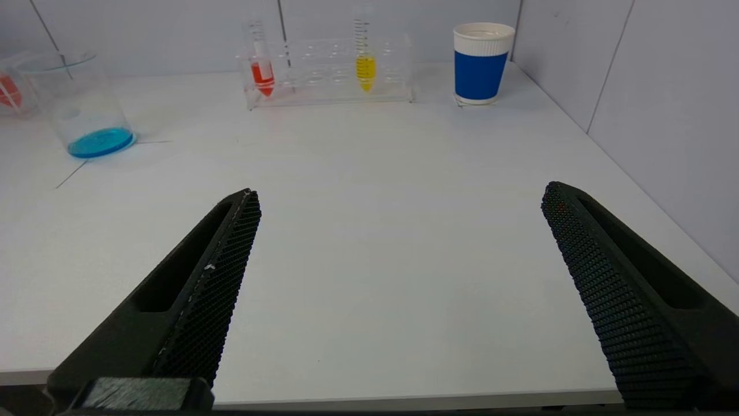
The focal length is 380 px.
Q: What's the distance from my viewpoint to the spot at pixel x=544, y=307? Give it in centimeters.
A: 25.4 centimeters.
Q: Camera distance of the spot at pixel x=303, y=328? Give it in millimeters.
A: 249 millimeters.
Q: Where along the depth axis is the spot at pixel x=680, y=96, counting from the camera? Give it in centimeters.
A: 30.7 centimeters.
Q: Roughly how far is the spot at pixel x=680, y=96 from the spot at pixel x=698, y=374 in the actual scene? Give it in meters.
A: 0.337 meters.
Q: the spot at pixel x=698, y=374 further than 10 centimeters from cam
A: No.
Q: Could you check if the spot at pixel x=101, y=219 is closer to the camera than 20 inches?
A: Yes.
